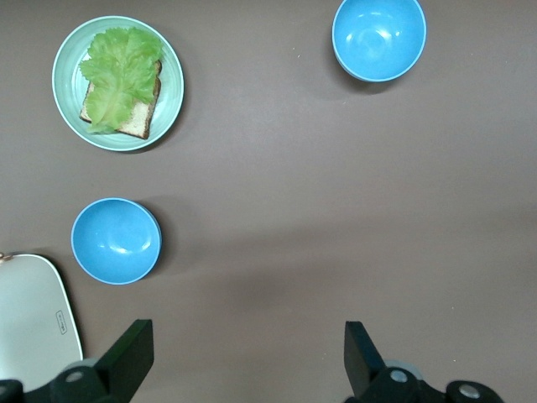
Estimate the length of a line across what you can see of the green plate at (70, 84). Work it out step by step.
Actual size ≈ 19.5 cm
Edge pixels: (52, 83), (183, 83)
Size in the image = 183 − 52 = 131 px
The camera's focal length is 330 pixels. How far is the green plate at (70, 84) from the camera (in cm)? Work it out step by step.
Distance from the camera = focal length × actual size ÷ size in the image = 330 × 19.5 ÷ 131 = 49.1 cm
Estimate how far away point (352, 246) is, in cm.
54.3
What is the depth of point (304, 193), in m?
0.53
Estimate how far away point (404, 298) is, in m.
0.55
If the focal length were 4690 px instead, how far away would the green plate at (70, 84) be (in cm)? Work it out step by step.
Distance from the camera = focal length × actual size ÷ size in the image = 4690 × 19.5 ÷ 131 = 698.1 cm
